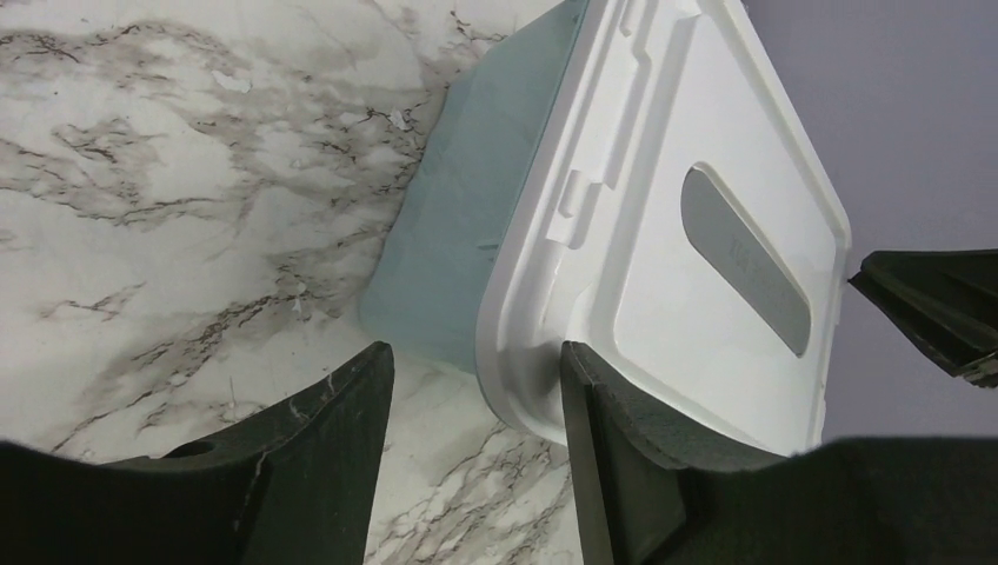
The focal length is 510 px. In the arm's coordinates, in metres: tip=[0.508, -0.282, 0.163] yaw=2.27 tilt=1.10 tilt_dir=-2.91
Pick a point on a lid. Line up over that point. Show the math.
Lid: pixel (670, 261)
Spot straight below the gripper: (479, 352)
Gap right in the image ≈ 0.081 m
Gap up in the image ≈ 0.031 m
Image right, in the arm's axes = (cos(yaw), sin(yaw)) = (cos(2.27), sin(2.27)) = (-0.644, 0.765)
Image up, in the arm's axes = (-sin(yaw), cos(yaw)) = (-0.765, -0.644)
Move = gap right · image right + gap up · image up = 0.081 · (-0.644, 0.765) + 0.031 · (-0.765, -0.644) = (-0.076, 0.042) m
Target = tip + move = (0.508, -0.282) + (-0.076, 0.042) = (0.432, -0.240) m
Length of the move = √((-0.076)² + 0.042²) = 0.087 m
Lined up before moving (within 0.02 m)? 0.087 ≥ 0.02, so no
